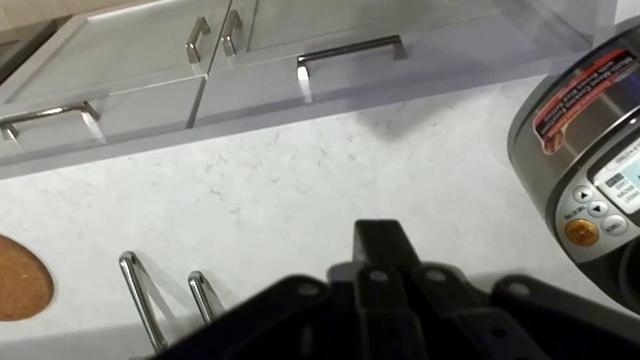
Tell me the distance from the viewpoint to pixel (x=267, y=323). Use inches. 4 in
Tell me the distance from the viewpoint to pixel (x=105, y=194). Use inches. 24 in
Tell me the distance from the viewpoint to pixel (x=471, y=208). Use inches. 25 in
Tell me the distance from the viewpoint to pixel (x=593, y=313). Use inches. 5 in
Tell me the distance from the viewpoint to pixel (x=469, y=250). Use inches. 27 in
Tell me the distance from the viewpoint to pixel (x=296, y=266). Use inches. 27 in
